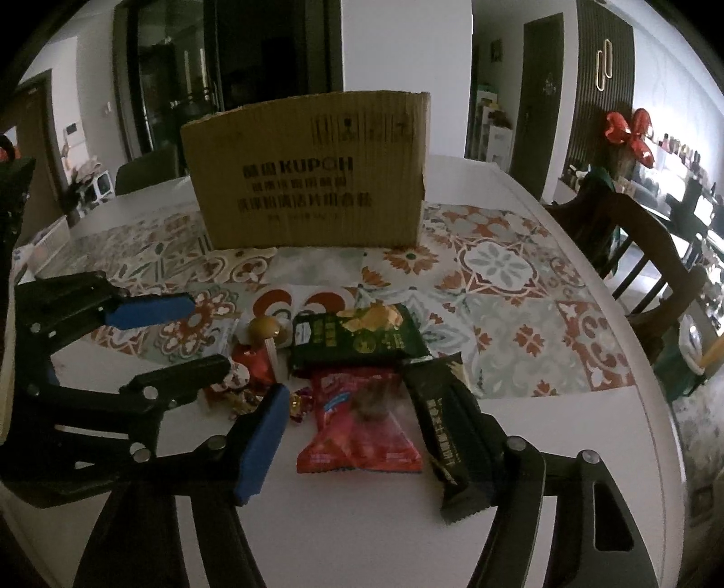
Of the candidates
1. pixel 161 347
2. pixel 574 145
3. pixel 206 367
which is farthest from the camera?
pixel 574 145

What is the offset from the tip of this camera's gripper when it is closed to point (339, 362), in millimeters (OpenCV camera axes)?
(-17, -7, 34)

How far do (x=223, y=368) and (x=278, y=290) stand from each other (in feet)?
0.380

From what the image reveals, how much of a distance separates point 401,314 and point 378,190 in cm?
11.1

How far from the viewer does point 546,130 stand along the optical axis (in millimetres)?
1818

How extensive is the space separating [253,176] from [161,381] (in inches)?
7.75

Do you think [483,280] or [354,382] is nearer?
[354,382]

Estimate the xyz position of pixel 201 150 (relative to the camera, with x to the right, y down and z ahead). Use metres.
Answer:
(-0.155, -0.151, 0.195)

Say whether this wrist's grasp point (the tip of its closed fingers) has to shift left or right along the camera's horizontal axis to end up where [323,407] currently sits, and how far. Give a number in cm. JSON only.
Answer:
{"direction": "left", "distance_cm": 2.4}

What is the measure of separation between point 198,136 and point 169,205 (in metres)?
0.367

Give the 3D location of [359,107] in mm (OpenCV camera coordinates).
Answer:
(-5, -156, 171)

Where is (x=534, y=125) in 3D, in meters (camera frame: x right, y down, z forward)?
(1.749, -1.938, 2.025)

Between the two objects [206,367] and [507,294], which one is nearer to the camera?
[206,367]

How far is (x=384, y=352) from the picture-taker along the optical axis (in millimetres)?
166

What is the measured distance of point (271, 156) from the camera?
203mm

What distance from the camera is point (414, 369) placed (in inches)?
5.90

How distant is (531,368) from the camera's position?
0.555 feet

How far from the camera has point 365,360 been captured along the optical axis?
164 mm

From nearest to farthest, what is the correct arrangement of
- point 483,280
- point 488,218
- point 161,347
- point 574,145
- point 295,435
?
point 295,435, point 161,347, point 483,280, point 488,218, point 574,145

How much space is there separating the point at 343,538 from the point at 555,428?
0.140 metres

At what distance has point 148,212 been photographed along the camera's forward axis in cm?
43.7

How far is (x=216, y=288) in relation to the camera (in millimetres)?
237

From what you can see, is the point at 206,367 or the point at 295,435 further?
the point at 295,435

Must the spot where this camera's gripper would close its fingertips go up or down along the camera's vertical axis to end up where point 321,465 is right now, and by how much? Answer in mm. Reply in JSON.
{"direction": "down", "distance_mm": 32}

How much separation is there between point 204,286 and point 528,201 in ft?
1.548

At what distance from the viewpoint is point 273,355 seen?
6.57 inches

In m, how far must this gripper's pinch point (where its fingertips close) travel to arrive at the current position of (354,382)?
0.020
